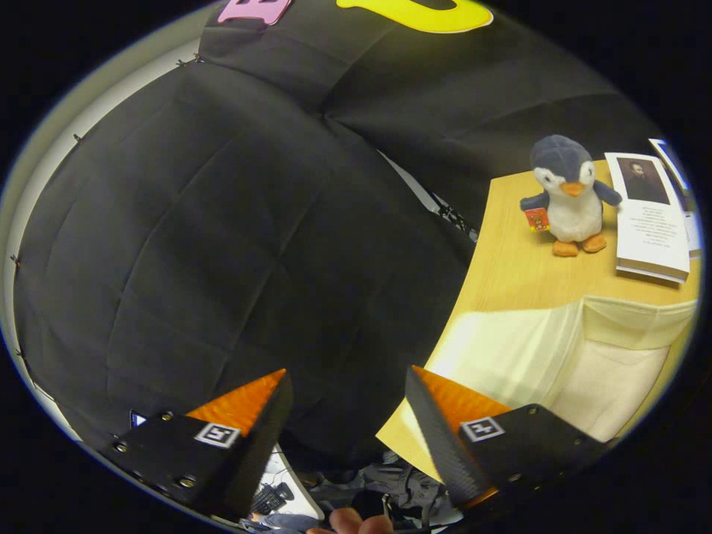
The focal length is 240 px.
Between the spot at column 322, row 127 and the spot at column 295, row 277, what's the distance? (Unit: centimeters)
~60.3 centimeters
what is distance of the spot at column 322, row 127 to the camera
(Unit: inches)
~28.6 inches
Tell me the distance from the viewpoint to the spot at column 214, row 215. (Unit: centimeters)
~57.9 centimeters
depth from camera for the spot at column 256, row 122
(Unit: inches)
~24.3 inches
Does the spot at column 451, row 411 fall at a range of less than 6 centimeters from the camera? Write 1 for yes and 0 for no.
0
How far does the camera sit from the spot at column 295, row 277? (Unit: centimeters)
~70.1 centimeters
